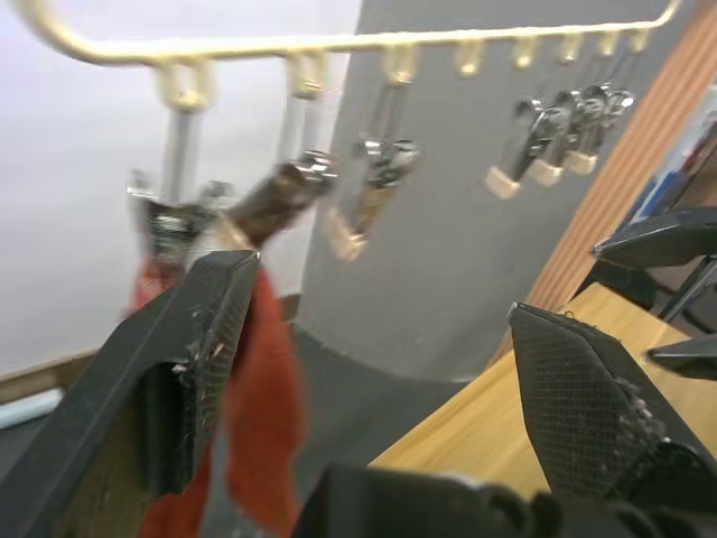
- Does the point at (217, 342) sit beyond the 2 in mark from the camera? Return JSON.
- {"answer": true}
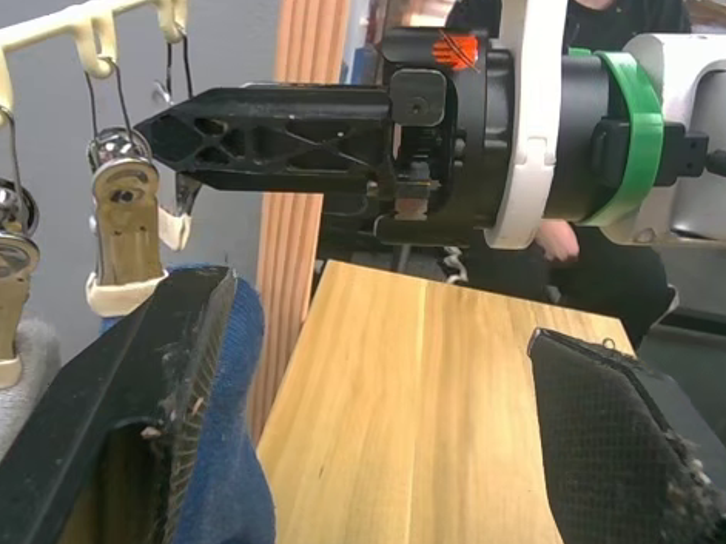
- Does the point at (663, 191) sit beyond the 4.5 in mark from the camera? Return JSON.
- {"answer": true}
